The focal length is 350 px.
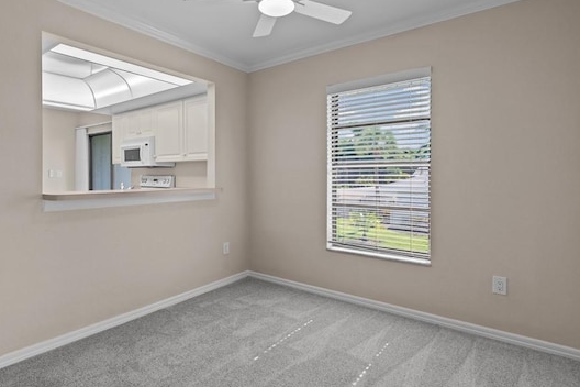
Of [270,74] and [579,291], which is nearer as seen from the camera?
[579,291]

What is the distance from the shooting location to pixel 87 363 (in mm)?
2166

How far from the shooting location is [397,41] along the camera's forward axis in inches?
117

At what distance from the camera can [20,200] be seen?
217 centimetres

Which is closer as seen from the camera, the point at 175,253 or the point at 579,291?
the point at 579,291

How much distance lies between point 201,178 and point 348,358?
281cm

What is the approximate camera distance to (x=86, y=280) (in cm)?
254

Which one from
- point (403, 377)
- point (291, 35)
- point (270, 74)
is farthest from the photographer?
point (270, 74)

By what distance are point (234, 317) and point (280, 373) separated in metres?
0.89

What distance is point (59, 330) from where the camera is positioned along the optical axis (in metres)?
2.39

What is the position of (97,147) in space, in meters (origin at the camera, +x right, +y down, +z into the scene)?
(-3.26, -0.77, 5.73)

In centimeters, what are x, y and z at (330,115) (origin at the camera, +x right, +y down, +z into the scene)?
(38, -75, 339)

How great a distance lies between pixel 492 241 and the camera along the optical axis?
8.53 ft

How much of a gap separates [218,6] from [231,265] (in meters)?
2.54

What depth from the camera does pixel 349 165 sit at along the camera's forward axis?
3302mm

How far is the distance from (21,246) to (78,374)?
881mm

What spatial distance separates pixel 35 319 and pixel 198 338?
3.53ft

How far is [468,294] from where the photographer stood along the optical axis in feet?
8.90

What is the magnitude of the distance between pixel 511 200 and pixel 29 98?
131 inches

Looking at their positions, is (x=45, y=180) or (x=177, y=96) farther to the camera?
(x=45, y=180)

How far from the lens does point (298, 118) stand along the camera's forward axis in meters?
3.58

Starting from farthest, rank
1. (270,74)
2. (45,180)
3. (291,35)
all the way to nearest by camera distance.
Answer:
1. (45,180)
2. (270,74)
3. (291,35)

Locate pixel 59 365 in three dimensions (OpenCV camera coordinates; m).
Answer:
(-1.43, 1.07, 2.13)
